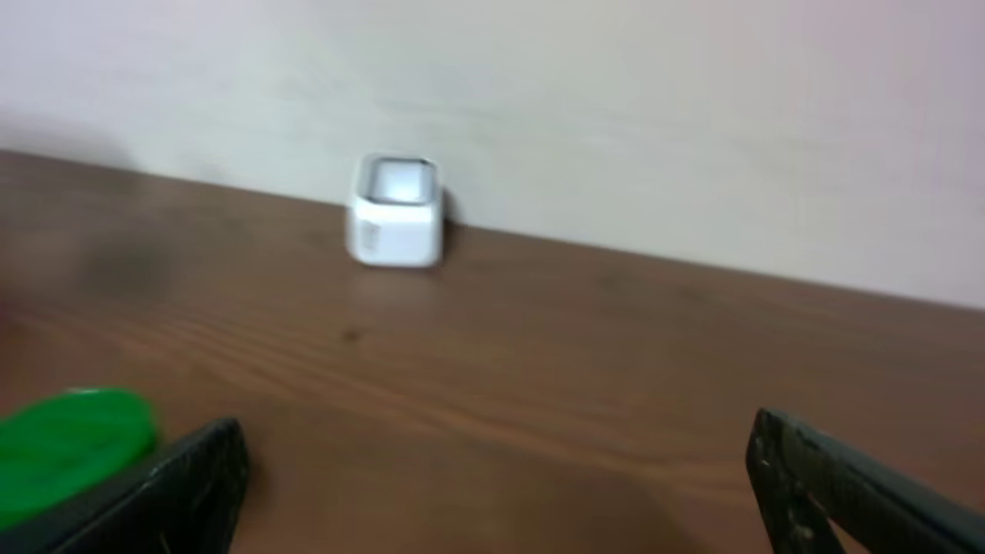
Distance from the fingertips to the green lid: 20.6 cm.
